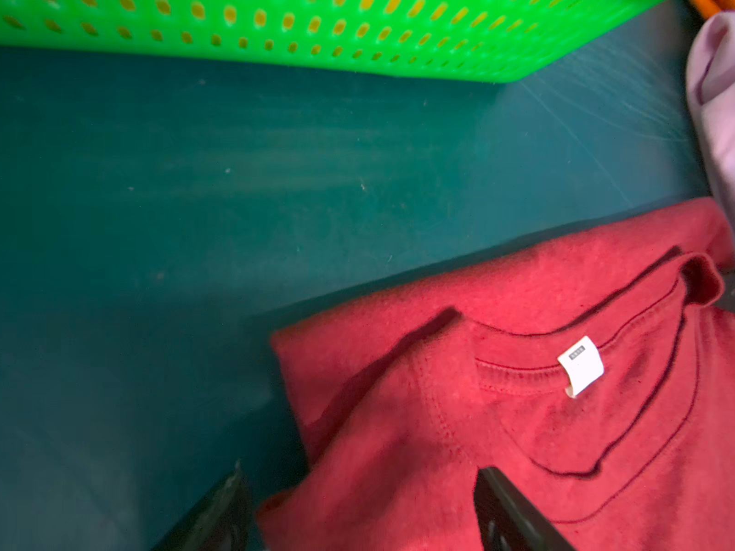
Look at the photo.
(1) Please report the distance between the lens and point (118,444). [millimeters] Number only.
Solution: 87
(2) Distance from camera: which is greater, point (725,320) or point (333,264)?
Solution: point (725,320)
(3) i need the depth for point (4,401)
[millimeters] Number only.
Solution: 79
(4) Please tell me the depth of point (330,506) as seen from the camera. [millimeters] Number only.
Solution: 94
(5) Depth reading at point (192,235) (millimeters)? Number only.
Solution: 98
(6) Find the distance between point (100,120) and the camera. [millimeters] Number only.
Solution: 92
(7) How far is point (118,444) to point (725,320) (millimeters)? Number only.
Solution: 326
